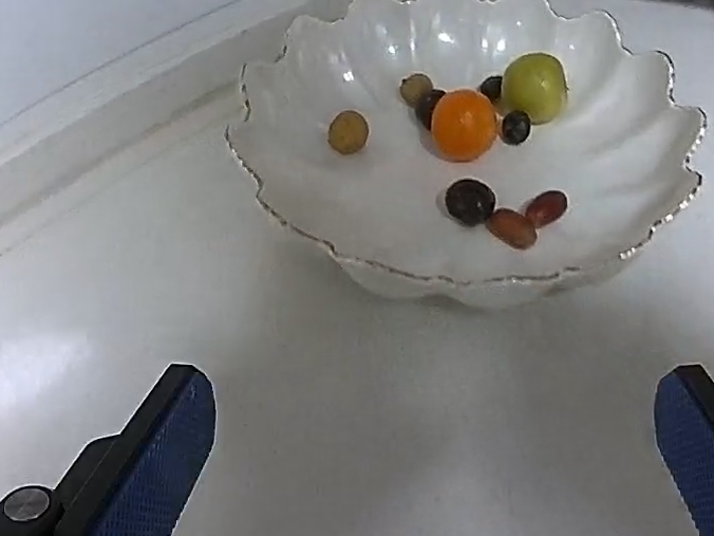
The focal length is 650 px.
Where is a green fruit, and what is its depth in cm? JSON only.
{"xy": [534, 86], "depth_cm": 42.8}
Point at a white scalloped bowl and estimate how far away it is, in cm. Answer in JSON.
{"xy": [612, 158], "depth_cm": 42.0}
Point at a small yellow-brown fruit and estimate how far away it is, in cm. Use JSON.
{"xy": [348, 131], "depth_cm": 41.7}
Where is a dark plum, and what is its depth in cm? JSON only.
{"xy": [469, 202], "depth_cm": 37.4}
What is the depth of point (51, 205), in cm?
40.4
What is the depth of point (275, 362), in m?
0.329
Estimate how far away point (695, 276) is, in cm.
37.2
